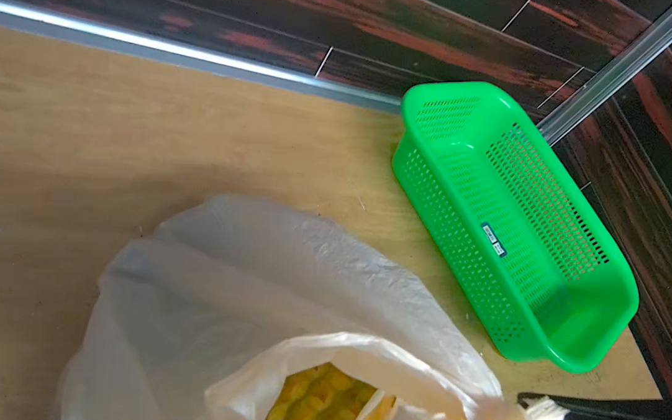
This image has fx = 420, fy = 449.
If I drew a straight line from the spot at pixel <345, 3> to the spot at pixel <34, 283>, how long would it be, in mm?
Roughly 403 millimeters in a straight line.
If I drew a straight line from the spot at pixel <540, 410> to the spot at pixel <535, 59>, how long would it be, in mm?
Roughly 633 millimeters in a straight line.
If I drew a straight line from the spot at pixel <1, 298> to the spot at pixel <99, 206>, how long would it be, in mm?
Roughly 91 millimeters in a straight line.
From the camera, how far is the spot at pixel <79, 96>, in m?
Looks like 0.441 meters.
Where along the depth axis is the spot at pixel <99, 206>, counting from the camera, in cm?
Estimated at 39.4 centimeters.
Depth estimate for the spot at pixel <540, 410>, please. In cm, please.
Depth: 17.3 centimeters.
